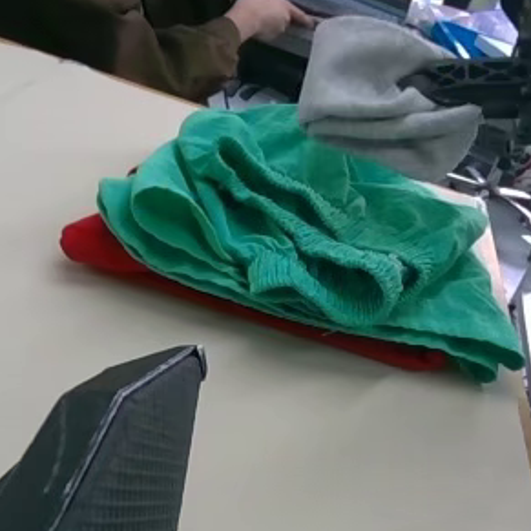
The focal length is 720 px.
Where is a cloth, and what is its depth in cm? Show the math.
Position in the image: (354, 106)
Edges: (309, 62), (476, 130)
Size in pixels = √((476 - 309)² + (130 - 62)²) = 180 px
Actual size ≈ 11.2 cm
Distance = focal length · actual size / size in pixels = 720 · 11.2 / 180 = 44.8 cm
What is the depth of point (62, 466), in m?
0.065
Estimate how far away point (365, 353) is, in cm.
38.5
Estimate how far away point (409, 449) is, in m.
0.341
